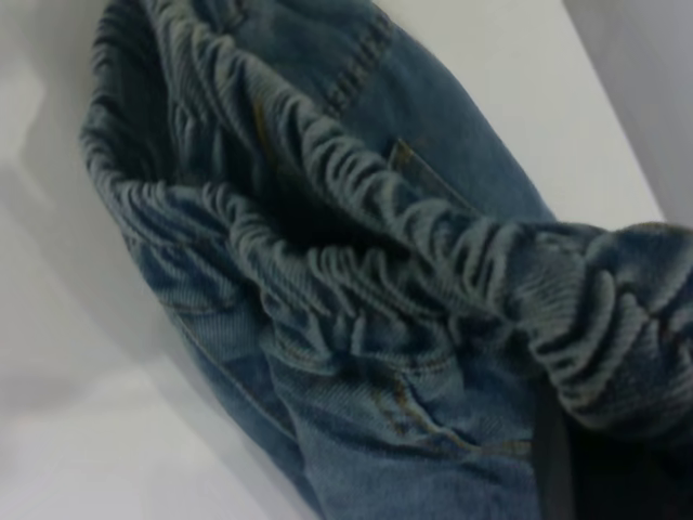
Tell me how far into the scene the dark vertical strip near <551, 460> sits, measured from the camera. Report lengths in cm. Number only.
11.5
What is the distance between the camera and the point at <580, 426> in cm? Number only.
10.4
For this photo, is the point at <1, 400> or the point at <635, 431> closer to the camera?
point at <635, 431>
